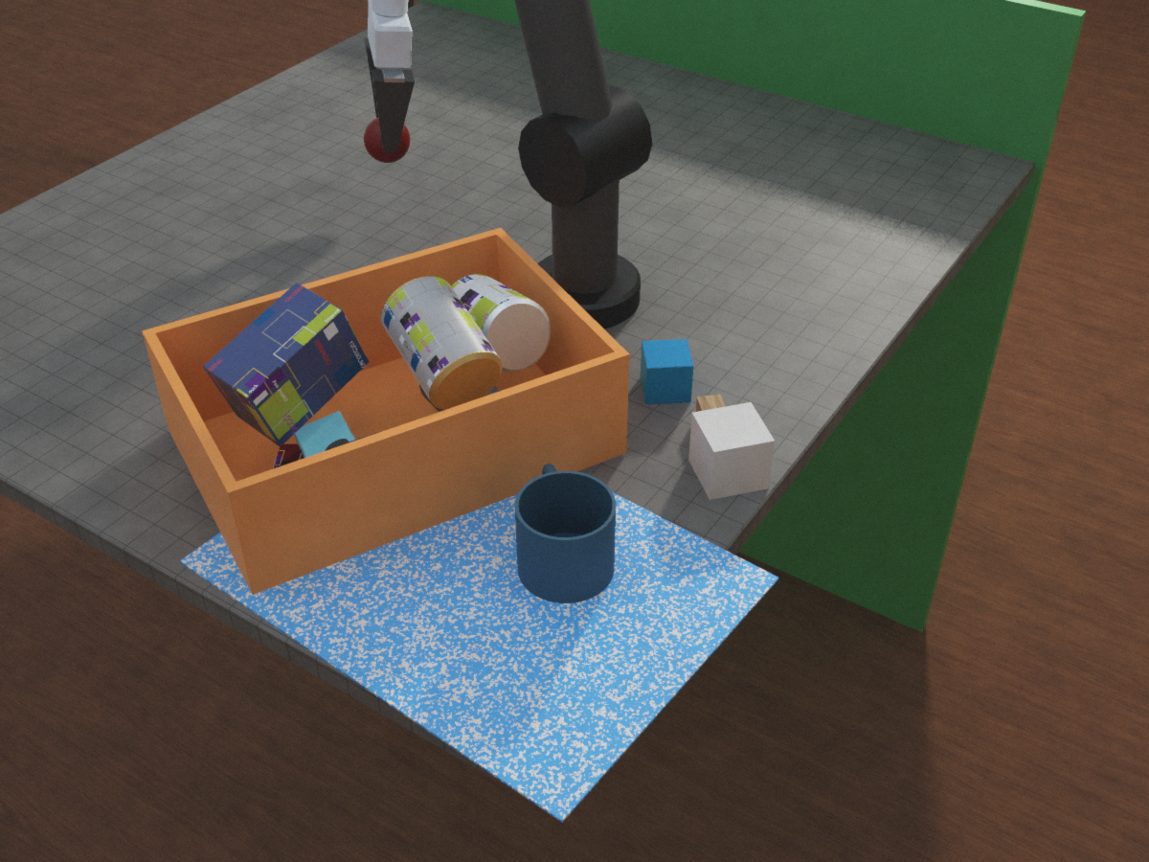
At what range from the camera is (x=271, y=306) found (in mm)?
1176

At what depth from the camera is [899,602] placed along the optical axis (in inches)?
90.44

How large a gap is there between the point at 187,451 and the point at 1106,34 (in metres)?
4.135

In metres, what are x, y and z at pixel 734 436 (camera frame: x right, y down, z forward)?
(0.149, 0.005, 1.176)

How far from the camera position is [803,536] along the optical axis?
7.685 ft

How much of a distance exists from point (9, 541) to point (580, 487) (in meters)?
1.777

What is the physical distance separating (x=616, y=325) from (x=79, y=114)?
121.66 inches

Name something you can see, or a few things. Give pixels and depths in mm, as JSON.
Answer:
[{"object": "can", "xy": [440, 342], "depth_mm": 1132}, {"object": "cube", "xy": [731, 450], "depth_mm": 1164}]

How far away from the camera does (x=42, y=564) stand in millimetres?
2441

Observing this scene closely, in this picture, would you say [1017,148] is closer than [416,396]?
No

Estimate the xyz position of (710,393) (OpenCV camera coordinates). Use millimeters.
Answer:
(142, -39, 1323)

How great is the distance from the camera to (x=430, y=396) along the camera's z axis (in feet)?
3.738

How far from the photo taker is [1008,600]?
7.766 ft

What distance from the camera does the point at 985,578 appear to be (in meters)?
2.411

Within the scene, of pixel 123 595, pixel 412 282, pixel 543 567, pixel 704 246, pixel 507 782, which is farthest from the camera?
pixel 123 595

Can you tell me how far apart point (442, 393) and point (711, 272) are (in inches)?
18.97

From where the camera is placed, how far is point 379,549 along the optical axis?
3.753 ft

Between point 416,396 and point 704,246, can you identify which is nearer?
point 416,396
